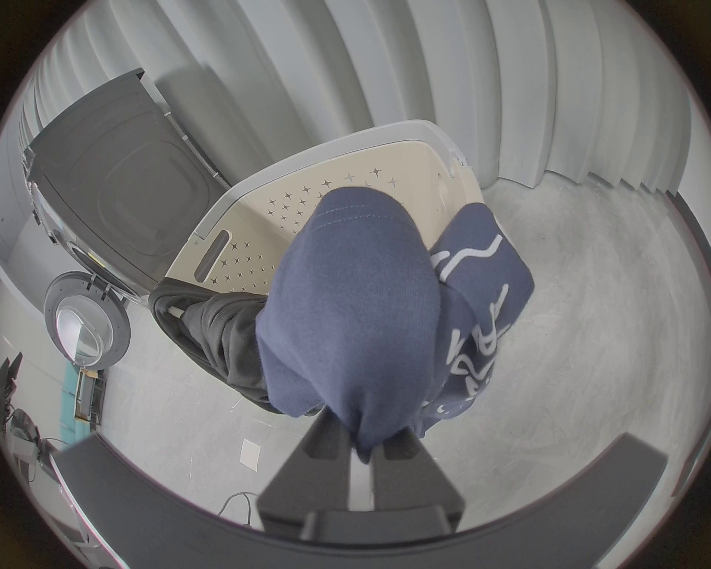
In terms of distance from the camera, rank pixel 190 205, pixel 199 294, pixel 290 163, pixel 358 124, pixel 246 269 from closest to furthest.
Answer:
pixel 199 294, pixel 290 163, pixel 246 269, pixel 190 205, pixel 358 124

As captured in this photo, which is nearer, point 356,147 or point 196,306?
point 196,306

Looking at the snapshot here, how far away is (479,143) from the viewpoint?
437mm

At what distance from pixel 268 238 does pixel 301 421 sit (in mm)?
422

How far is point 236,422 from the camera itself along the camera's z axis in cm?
42.2

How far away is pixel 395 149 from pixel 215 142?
65.8 cm

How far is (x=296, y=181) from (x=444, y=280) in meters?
0.306

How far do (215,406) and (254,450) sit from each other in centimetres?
22.3

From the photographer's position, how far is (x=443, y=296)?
0.061 m

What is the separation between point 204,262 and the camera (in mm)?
280

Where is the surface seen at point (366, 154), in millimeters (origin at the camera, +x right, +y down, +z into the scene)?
(14, -173, 228)

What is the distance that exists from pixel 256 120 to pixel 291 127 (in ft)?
0.362

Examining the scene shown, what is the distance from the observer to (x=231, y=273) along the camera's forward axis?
325 millimetres

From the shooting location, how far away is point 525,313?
0.334 metres

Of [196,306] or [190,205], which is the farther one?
[190,205]

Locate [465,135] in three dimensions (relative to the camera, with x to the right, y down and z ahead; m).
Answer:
(0.324, -0.443, 0.438)

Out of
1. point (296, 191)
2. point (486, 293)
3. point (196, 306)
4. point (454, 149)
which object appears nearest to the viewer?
point (486, 293)

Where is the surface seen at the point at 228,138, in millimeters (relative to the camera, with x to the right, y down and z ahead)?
(-439, -496, 482)

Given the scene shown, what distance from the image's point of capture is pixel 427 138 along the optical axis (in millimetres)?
173

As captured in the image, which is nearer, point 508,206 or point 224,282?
point 224,282

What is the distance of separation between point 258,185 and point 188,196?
30.0 cm

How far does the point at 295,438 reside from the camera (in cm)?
35.9

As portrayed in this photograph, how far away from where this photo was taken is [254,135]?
1.512 feet
